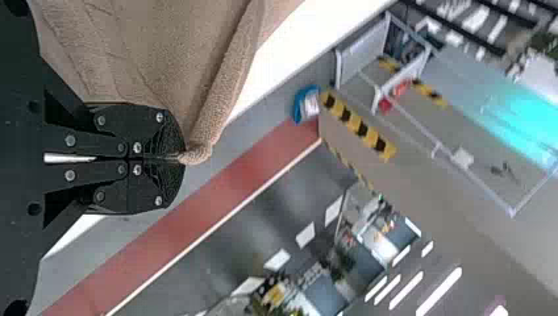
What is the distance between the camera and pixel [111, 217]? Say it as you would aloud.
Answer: six feet
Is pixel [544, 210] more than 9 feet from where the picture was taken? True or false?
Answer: false
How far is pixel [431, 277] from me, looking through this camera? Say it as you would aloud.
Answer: twenty-three feet
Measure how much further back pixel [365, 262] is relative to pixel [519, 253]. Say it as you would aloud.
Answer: thirty-eight feet
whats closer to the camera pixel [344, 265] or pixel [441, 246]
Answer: pixel [441, 246]
